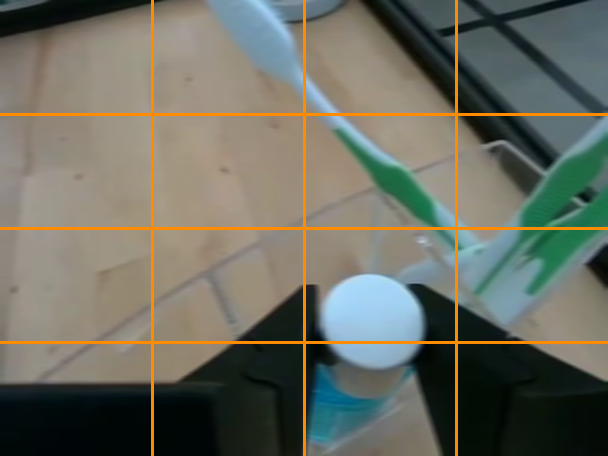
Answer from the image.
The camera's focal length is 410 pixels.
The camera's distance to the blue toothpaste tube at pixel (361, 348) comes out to 0.084 m.
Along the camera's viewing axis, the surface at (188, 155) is 0.286 m out.
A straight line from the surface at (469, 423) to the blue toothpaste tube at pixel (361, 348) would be 0.024 m long.
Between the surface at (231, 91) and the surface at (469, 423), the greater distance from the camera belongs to the surface at (231, 91).
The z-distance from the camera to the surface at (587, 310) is 0.196 m.
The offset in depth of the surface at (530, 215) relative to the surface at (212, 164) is -0.152 m.
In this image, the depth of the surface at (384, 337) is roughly 0.085 m.
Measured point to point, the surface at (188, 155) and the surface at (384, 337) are 0.235 m apart.
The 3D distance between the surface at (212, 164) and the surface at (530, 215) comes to 0.206 m.
